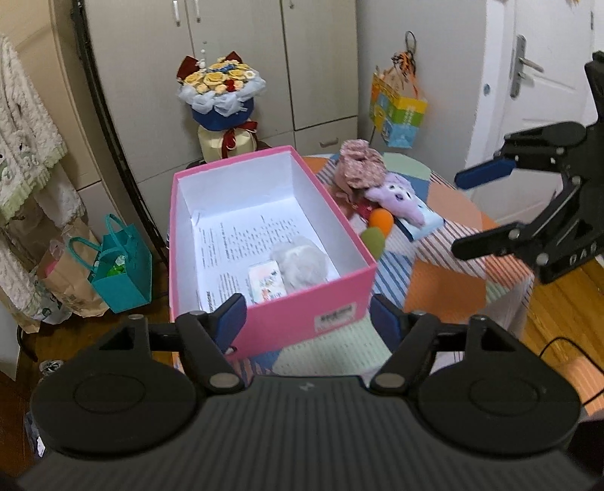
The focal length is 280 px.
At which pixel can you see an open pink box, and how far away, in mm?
(310, 302), 262 mm

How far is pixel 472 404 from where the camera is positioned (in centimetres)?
4.6

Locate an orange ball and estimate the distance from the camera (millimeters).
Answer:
(381, 221), 433 millimeters

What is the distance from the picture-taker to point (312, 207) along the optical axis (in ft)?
1.43

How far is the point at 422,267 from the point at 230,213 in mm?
340

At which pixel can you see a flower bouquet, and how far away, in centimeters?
(223, 98), 69.5 centimeters

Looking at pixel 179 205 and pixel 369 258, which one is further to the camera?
pixel 179 205

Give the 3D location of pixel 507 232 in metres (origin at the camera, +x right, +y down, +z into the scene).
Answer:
(0.120, -0.001, 0.136)

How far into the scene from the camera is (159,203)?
1066 millimetres

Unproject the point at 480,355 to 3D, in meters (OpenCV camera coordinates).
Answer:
(0.050, 0.035, 0.063)

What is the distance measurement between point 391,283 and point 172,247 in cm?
29.2

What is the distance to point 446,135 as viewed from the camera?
81.3 cm

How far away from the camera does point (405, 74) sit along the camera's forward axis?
83.8cm

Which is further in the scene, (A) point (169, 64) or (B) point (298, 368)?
(A) point (169, 64)

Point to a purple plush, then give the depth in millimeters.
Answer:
(398, 198), 433 millimeters

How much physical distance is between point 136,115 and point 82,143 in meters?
0.30

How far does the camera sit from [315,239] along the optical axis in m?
0.44

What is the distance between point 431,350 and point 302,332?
240 mm

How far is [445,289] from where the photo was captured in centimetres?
36.5

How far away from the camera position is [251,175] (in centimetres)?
47.0

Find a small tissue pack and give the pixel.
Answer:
[266,281]

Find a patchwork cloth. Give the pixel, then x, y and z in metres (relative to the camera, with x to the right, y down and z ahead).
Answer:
[446,287], at (0.204, 0.079, 0.366)

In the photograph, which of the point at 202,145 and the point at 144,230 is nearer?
the point at 202,145
